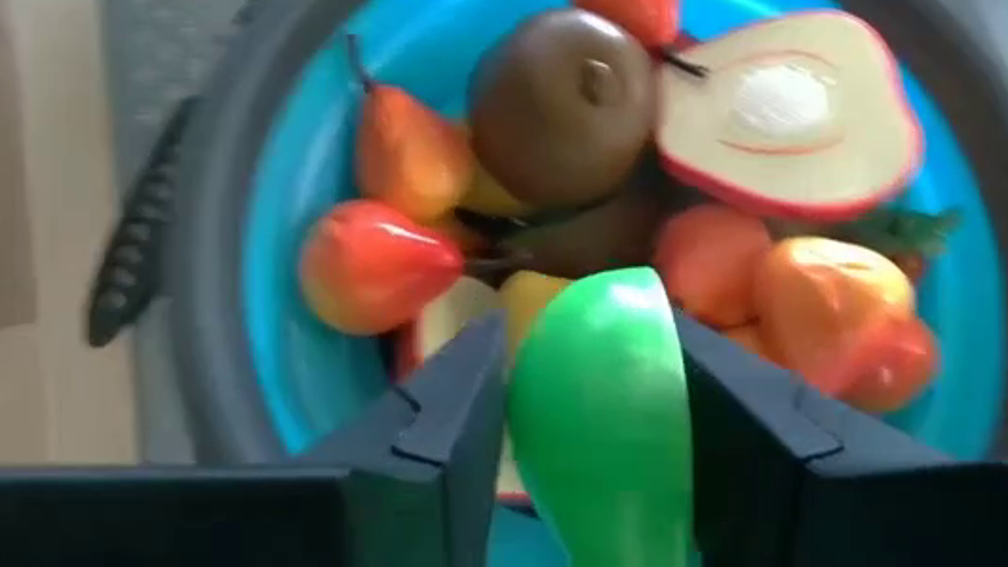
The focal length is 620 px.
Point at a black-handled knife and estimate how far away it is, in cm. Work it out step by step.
Position in the image: (134, 263)
Edges: (105, 345), (197, 95)
Apparent span = √((197 - 105)² + (345 - 95)²) = 266 px
Real span ≈ 8.4 cm
Depth = focal length · real span / apparent span = 620 · 8.4 / 266 = 19.6 cm
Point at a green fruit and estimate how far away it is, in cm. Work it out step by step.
Position in the image: (601, 387)
Edges: (508, 417), (689, 417)
Apparent span = 689 - 508 = 181 px
Real span ≈ 2.6 cm
Depth = focal length · real span / apparent span = 620 · 2.6 / 181 = 8.9 cm
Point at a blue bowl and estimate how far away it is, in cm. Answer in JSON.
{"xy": [269, 263], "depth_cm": 13.3}
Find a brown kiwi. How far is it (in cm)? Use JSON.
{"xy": [562, 99], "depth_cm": 14.2}
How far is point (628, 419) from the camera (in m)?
0.080
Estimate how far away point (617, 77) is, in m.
0.142
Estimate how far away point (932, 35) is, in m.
0.157
